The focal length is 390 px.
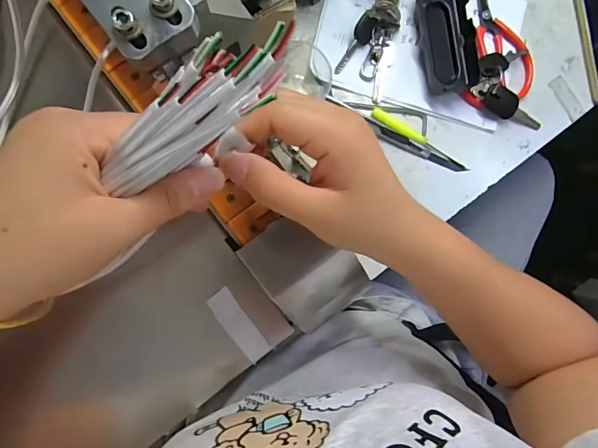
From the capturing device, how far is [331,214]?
0.202 m

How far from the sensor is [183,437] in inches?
9.47

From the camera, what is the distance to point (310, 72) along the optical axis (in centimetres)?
39.4

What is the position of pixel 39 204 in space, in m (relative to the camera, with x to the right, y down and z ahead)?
(-0.098, -0.008, 0.156)

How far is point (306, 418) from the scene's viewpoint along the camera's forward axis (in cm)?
22.6

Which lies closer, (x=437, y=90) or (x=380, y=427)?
(x=380, y=427)

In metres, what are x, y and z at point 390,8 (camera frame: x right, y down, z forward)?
(0.095, -0.222, 0.399)

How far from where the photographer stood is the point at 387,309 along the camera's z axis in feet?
1.413

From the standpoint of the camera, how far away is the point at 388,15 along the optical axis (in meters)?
0.393

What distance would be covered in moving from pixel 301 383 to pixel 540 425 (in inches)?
6.59

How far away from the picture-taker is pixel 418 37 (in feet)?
1.330

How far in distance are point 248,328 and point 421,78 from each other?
308 millimetres

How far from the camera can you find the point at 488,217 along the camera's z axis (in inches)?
20.94

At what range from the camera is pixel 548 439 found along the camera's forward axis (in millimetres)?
243

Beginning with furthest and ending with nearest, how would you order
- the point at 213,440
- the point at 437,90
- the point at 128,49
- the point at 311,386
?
the point at 437,90
the point at 311,386
the point at 213,440
the point at 128,49

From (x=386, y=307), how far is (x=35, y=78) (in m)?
0.367

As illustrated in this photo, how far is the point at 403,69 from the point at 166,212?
1.052ft

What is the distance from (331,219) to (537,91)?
0.356 metres

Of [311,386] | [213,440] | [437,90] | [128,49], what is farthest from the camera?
[437,90]

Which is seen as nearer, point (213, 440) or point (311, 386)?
point (213, 440)

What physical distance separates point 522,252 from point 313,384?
15.38 inches

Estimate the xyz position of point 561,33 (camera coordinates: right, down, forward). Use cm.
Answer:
(29.1, -21.1, 41.7)
